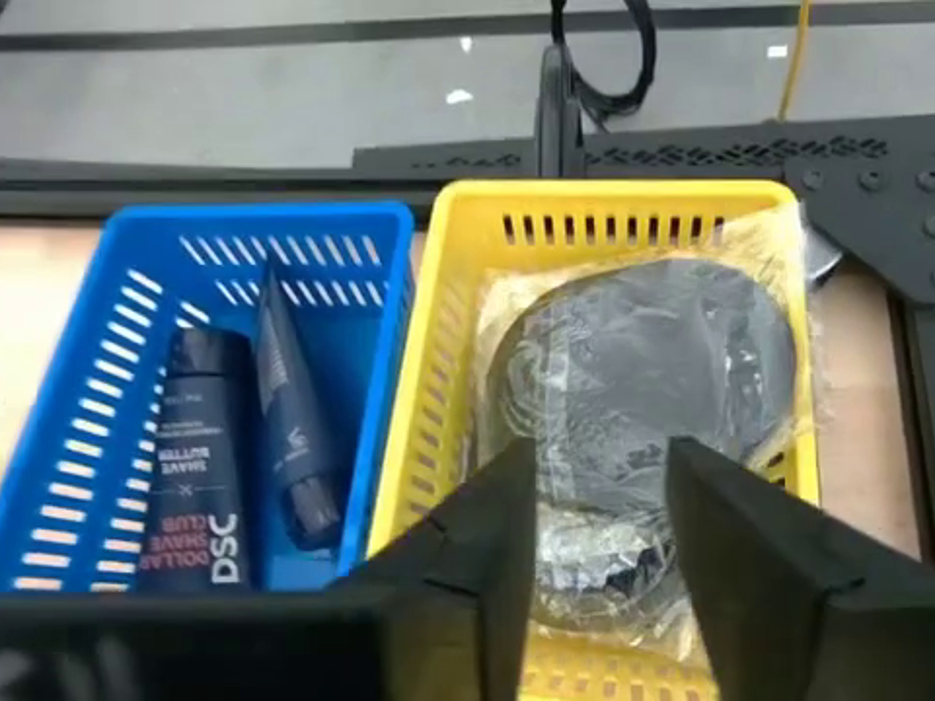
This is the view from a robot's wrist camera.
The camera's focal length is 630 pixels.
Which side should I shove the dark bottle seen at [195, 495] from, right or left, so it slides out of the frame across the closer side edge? right
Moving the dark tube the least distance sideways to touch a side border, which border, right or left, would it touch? left
